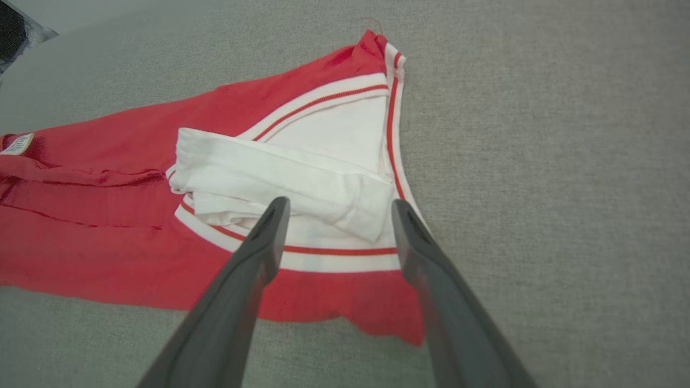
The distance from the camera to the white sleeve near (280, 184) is 15.1 centimetres.
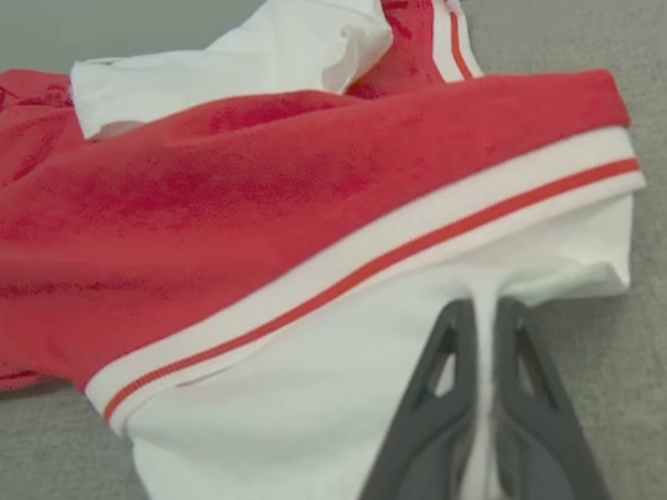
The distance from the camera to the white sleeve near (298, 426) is 14.0 centimetres.
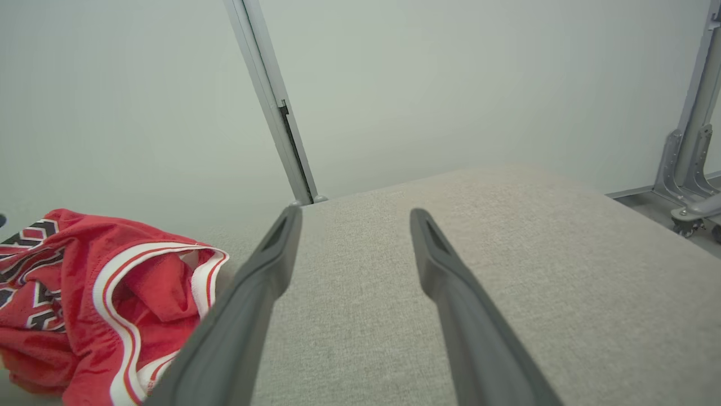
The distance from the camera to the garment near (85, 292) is 19.8 centimetres.
